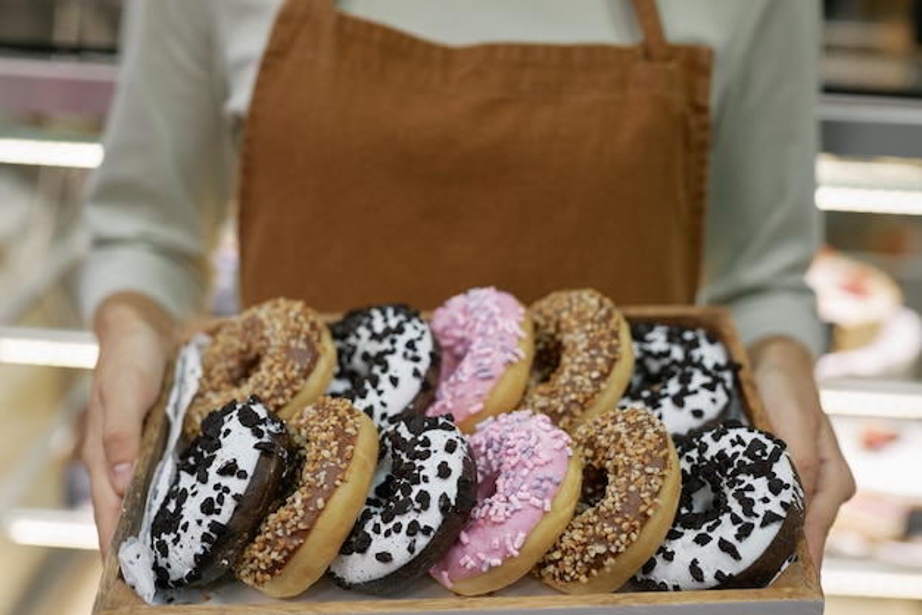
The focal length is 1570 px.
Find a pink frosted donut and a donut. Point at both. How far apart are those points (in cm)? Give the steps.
Pink frosted donut: pixel (513, 502), depth ≈ 66.0 cm
Donut: pixel (314, 499), depth ≈ 65.4 cm
Gap across the image ≈ 8.3 cm
Depth gap = 66.0 - 65.4 = 0.6 cm
Distance = √(gap across the image² + depth gap²) = √(8.3² + 0.6²) = 8.3 cm
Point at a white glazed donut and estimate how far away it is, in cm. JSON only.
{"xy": [220, 494], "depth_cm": 65.4}
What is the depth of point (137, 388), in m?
0.75
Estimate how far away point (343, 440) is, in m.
0.67
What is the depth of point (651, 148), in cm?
83.2
